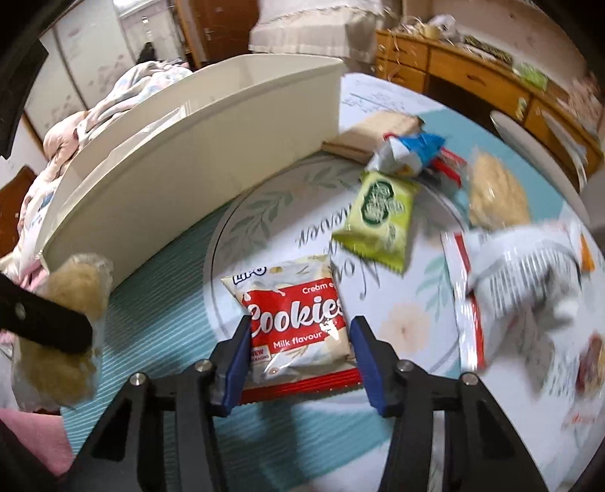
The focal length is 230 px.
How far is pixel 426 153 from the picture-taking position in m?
0.127

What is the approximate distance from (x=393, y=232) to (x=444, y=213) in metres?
0.065

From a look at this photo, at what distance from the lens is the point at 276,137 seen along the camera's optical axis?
0.165m

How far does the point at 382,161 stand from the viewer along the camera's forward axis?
152mm

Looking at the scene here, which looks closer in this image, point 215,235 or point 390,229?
point 390,229

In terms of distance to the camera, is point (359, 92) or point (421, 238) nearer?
point (421, 238)

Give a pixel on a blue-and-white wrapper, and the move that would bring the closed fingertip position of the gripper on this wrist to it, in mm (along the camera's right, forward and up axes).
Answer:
[408, 151], offset (65, -6, 105)

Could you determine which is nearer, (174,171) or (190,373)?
(190,373)

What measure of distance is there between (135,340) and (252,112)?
0.192 metres

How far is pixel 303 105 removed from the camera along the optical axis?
0.153m

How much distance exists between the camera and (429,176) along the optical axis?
0.588 feet

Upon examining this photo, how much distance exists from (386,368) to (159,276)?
0.176m

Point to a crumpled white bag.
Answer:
[521,273]

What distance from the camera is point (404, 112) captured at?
9.75 inches

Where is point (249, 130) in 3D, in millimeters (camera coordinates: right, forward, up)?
(-39, 145, 94)

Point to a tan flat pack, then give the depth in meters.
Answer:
(374, 129), 0.200 meters

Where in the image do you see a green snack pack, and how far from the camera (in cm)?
[377,212], 14.5 cm

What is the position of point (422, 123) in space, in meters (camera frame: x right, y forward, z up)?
(0.139, 0.208, 0.159)

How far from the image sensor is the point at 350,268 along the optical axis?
0.147 metres

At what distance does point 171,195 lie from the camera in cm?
14.3

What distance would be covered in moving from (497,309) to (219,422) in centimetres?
16.7

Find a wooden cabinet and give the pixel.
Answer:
(472, 72)
